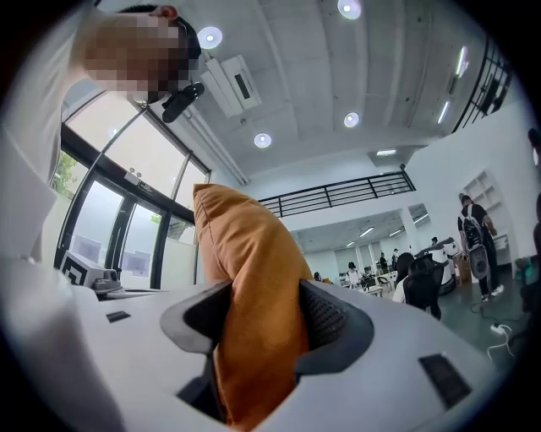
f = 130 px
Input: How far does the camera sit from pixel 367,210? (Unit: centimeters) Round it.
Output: 311 cm.
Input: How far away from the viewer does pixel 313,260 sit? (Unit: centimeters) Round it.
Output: 744 cm.
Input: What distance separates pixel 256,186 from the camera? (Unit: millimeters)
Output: 4876 mm.
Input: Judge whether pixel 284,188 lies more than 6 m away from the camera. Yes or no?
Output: No.
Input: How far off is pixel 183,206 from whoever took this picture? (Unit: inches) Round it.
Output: 106 in.
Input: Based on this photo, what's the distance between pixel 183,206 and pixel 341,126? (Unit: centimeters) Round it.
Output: 633 cm.
